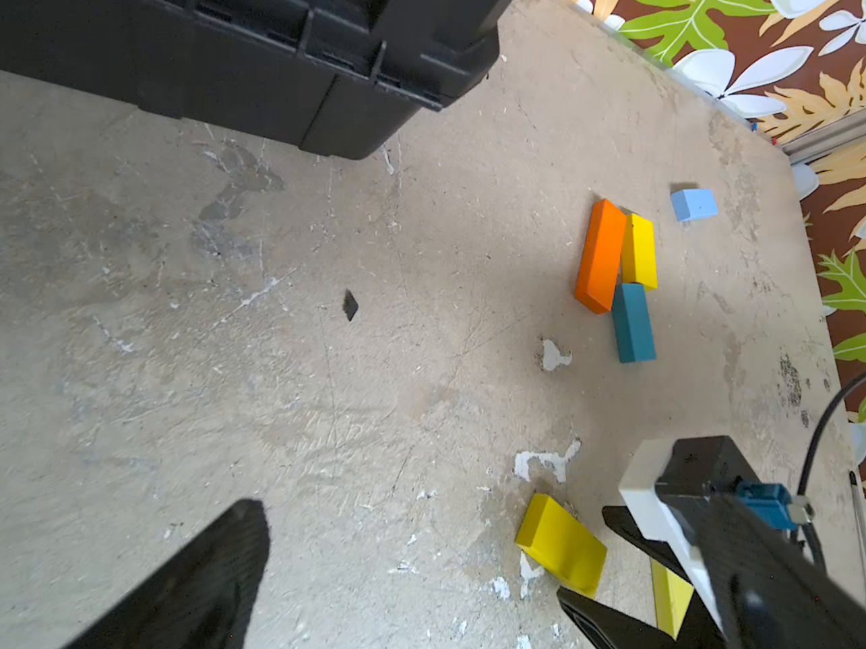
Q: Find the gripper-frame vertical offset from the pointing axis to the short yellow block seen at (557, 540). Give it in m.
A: The up/down offset of the short yellow block seen at (557, 540) from the tool axis, in gripper coordinates, is 0.172 m down.
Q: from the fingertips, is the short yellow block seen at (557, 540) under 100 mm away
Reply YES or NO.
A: NO
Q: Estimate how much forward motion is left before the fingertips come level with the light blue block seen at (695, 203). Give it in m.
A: The light blue block seen at (695, 203) is 0.389 m ahead.
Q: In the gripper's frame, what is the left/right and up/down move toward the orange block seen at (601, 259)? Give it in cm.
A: In the gripper frame, pointing the fingers straight at the orange block seen at (601, 259) calls for a shift of 8.7 cm to the right and 6.9 cm down.
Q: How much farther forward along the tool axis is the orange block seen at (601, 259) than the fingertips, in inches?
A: Roughly 10.4 in ahead of the tips.
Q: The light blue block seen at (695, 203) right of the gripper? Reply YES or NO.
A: YES
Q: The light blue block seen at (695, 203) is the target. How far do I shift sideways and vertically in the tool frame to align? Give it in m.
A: The alignment correction needed for the light blue block seen at (695, 203) in the end effector's frame is 0.213 m to the right and 0.069 m down.
